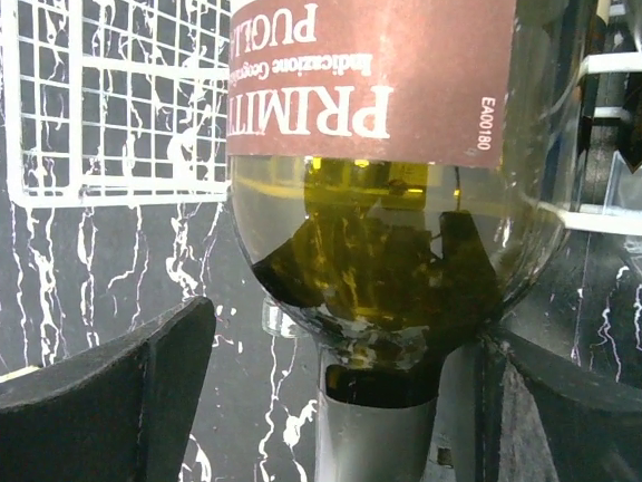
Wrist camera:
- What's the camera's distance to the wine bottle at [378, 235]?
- 8.3 centimeters
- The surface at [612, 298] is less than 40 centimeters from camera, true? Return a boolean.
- true
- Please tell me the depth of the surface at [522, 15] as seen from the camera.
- 7.7 centimeters
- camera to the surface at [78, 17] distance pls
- 18.0 centimeters
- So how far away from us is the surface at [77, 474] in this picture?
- 7.6 centimeters
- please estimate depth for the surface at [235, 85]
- 9.5 centimeters
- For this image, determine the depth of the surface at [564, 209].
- 9.9 centimeters
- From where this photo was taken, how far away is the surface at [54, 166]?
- 40.4 centimeters
